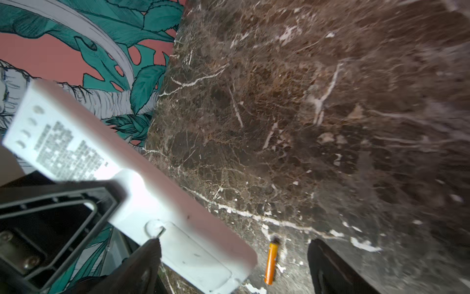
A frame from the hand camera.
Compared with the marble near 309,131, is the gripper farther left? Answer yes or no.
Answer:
Yes
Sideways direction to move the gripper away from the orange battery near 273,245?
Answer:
Left
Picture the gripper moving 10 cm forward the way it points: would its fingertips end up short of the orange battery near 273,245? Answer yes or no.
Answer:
No
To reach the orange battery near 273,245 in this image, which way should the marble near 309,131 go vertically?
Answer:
Down
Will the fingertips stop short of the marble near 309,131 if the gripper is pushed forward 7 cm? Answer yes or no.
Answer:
Yes
